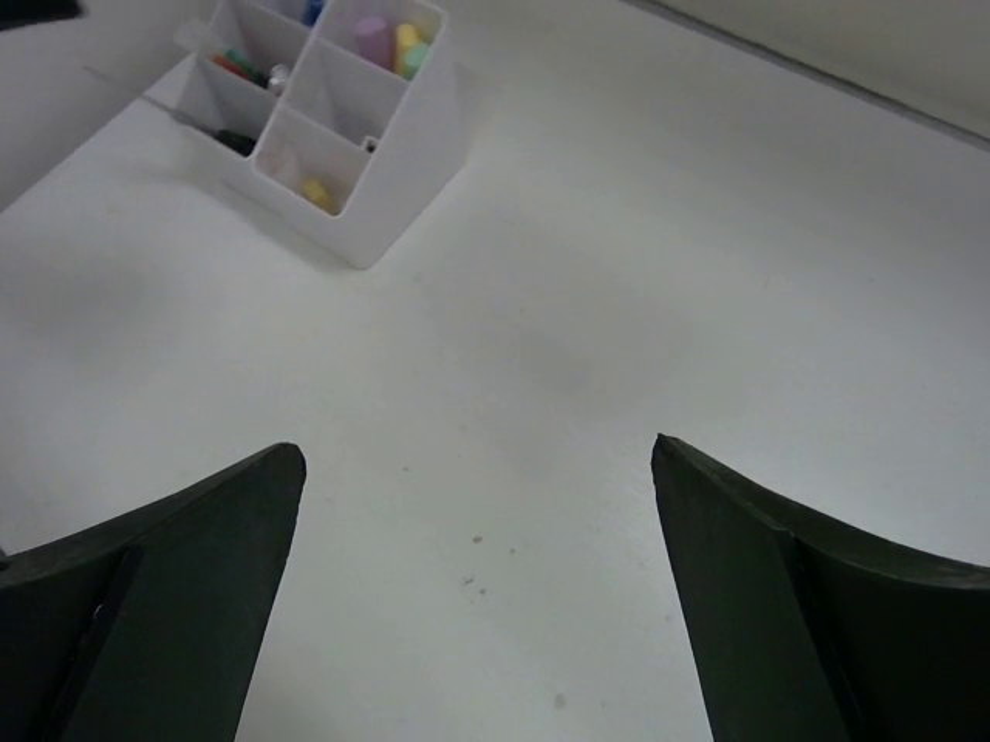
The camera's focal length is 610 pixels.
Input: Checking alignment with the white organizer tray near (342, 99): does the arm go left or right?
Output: Left.
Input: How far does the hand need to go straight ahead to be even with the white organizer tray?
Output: Close to 15 inches.
